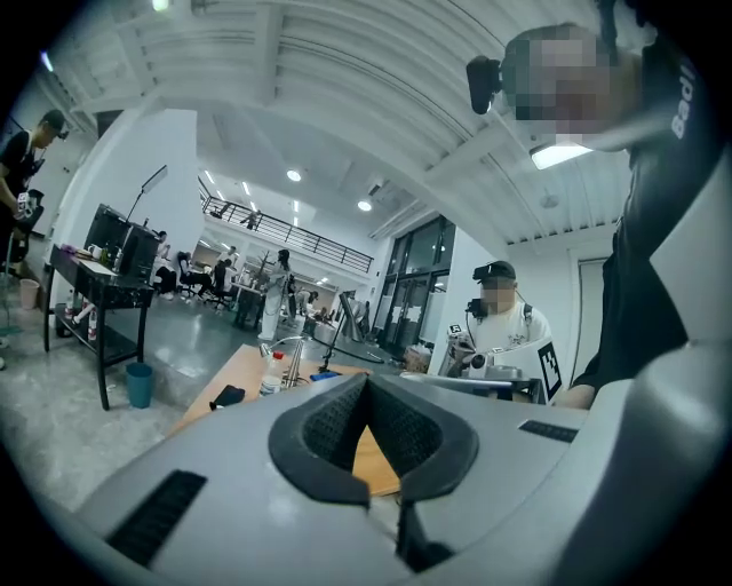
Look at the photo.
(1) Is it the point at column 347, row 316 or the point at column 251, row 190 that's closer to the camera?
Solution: The point at column 347, row 316
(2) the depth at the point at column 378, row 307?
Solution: About 5.88 meters
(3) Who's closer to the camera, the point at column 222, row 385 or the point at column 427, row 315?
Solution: The point at column 222, row 385
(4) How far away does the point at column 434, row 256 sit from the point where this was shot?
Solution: About 4.53 meters
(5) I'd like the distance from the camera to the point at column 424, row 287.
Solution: About 4.63 meters
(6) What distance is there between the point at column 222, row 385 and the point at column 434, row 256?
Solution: About 4.87 meters
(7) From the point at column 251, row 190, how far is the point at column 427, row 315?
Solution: About 6.83 meters
